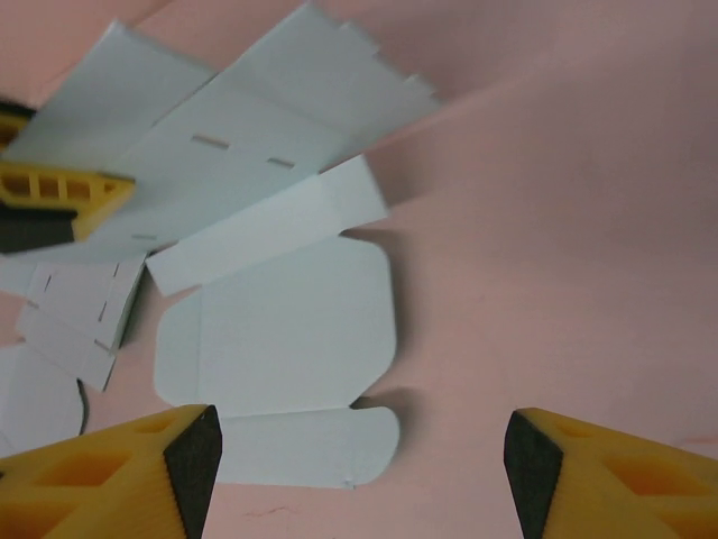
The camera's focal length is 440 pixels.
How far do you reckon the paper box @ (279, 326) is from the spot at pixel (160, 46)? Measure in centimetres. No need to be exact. Somewhere around 18 centimetres.
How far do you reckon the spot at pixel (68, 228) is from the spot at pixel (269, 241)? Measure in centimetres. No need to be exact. Somewhere around 13 centimetres.
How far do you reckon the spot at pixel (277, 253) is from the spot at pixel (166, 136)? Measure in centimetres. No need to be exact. Somewhere around 12 centimetres.
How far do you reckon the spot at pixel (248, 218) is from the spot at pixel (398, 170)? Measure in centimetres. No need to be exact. Somewhere around 11 centimetres.
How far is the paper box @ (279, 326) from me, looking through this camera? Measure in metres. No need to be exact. 0.29 metres or so.
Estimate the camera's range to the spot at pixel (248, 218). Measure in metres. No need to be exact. The depth is 0.30 metres.
